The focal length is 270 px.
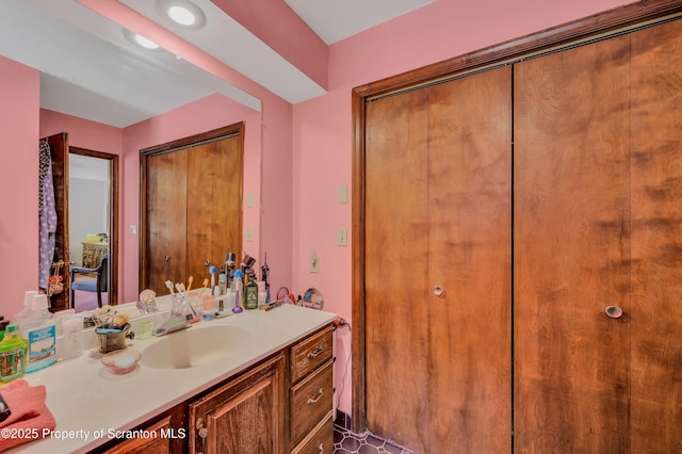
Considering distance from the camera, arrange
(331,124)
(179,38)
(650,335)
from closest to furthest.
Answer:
(650,335), (179,38), (331,124)

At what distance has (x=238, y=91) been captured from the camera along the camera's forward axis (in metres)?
1.52

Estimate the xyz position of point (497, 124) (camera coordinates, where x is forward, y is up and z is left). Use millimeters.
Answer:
(1307, 496, -753)

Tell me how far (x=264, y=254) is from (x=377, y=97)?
119cm

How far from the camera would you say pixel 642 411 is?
3.51ft

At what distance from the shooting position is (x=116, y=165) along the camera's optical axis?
3.74ft

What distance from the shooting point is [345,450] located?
1553 mm

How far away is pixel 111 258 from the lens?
1.15 m

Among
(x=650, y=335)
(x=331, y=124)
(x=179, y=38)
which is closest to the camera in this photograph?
(x=650, y=335)

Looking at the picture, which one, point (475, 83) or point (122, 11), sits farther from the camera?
point (475, 83)

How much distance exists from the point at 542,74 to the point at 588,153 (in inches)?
16.1

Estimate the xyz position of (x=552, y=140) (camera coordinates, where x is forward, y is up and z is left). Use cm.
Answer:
(120, 38, -93)

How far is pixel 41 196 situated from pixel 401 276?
155 centimetres

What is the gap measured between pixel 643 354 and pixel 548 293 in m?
0.36

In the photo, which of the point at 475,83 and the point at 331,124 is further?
the point at 331,124

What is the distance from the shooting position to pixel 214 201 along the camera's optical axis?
1500 mm

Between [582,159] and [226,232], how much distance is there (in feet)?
5.71

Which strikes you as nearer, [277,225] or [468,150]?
[468,150]

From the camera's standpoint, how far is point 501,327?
1304mm

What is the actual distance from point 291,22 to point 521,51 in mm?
1183

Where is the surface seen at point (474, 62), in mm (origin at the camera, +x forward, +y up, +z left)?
(1328, 807, -656)

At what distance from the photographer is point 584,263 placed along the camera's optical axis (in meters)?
1.15

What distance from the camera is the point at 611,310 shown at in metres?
1.11
